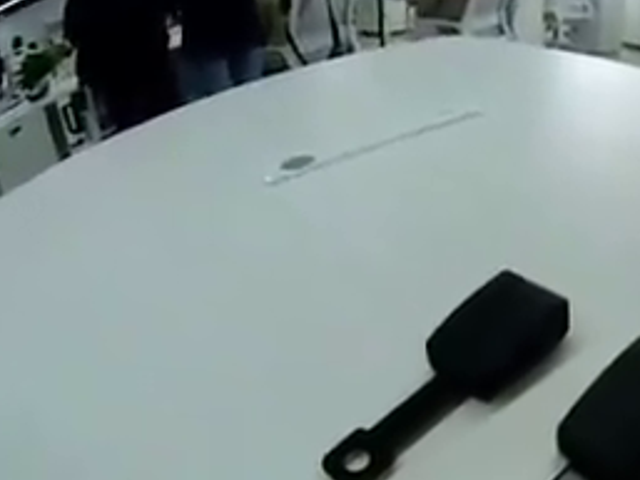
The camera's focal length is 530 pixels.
- I need to know which of the spot at pixel (546, 3) and the spot at pixel (526, 143) is farther from the camera.
= spot at pixel (546, 3)
- I need to know: is the spot at pixel (357, 279) over 200 mm from the camera?
= Yes
- Please report how much more distance separates the camera from the spot at pixel (606, 13) than from the spot at pixel (280, 230). I need it in mm.
= 3152
- Find the distance between the spot at pixel (524, 264) and the camera. I need it in mm.
= 342
- Work out how far the spot at pixel (75, 205) is from the camera's viewpoint. I need it in mm.
= 648
- Checking: how far is the spot at pixel (606, 13) from the spot at pixel (280, 230), in mm?
= 4300
